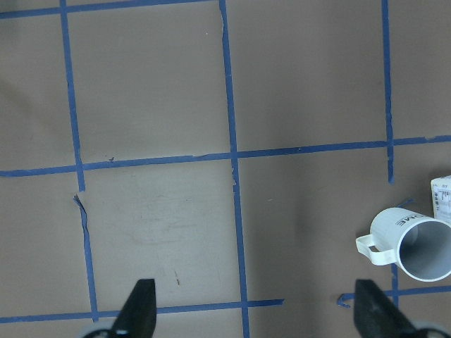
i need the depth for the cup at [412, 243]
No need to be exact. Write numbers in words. Fifty-one centimetres
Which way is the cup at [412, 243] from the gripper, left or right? Right
